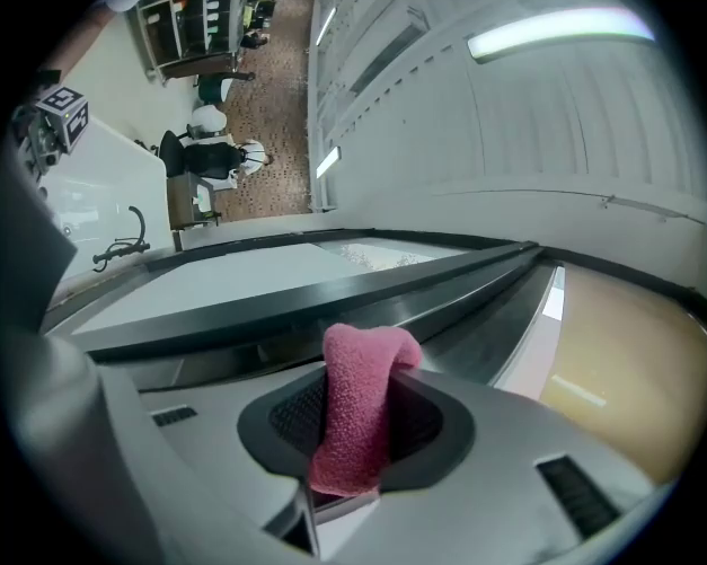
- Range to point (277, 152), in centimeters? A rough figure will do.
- 294 cm
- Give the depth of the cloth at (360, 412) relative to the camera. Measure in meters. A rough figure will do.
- 0.08 m
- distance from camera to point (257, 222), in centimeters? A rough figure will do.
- 220 cm
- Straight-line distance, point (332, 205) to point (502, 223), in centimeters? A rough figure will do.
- 309 cm
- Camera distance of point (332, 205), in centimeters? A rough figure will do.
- 330 cm
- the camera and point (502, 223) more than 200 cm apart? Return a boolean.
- false
